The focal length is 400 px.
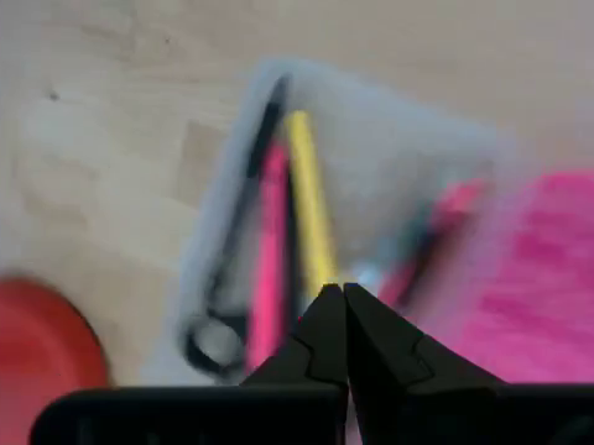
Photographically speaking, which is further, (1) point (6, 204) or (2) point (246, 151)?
(1) point (6, 204)

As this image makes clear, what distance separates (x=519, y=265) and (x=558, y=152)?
5.9 cm

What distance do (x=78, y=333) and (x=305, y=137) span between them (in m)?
0.190

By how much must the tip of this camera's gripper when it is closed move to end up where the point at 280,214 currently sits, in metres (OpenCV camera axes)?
(-0.020, -0.024, 0.099)

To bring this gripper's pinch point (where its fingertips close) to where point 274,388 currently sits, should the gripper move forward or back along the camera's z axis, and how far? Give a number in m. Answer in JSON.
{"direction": "back", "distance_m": 0.074}

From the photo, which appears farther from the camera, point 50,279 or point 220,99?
point 50,279

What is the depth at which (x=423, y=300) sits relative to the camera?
211 millimetres

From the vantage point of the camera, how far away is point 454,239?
20.4 cm

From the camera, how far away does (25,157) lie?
0.821 ft

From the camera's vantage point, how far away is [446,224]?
0.202 meters

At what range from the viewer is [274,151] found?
209 mm

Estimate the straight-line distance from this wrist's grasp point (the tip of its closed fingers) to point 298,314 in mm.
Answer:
111

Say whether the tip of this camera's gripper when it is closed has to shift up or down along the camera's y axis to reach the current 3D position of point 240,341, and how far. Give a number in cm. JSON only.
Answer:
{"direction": "down", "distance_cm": 5.2}

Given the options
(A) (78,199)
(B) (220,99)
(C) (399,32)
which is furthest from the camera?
(A) (78,199)

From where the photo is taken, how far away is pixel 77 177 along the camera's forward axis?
0.245m

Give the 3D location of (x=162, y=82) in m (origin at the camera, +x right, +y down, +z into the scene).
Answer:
(-0.075, -0.078, 0.223)

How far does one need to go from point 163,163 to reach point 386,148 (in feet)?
0.412

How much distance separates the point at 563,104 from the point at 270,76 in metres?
0.145

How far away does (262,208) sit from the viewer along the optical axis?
212mm

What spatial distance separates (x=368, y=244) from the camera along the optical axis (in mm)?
215

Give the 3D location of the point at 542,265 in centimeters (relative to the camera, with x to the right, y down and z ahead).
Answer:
(12.8, 2.2, 20.6)

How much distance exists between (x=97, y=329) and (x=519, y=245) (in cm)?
25.9

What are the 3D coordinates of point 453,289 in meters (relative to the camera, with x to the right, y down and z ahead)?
(0.083, 0.036, 0.210)

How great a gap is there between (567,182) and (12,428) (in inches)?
14.17

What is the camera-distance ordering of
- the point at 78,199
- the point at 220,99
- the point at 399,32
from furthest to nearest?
the point at 78,199
the point at 220,99
the point at 399,32

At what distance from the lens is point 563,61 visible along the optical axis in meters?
0.187
